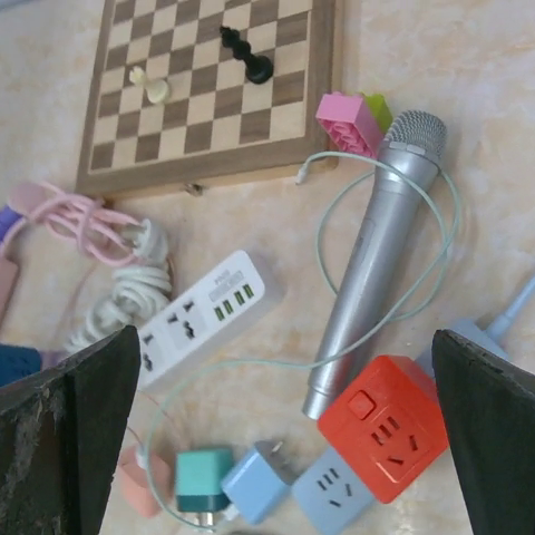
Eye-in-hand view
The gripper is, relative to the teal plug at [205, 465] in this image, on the right.
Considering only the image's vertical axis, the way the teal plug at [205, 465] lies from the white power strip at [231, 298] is down.
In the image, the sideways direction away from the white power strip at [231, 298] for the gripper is right.
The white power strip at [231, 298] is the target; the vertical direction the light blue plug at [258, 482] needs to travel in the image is up.
